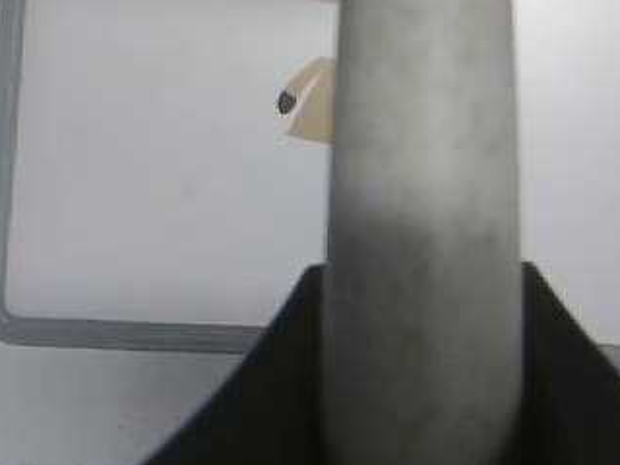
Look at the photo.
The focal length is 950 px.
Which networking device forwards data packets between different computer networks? A router
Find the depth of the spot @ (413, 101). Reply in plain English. 82 mm, roughly.
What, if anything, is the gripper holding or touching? The gripper appears to be holding a long, blurred grey object.
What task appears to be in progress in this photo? Moving or positioning an object
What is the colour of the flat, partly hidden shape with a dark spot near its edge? The flat shape is tan.
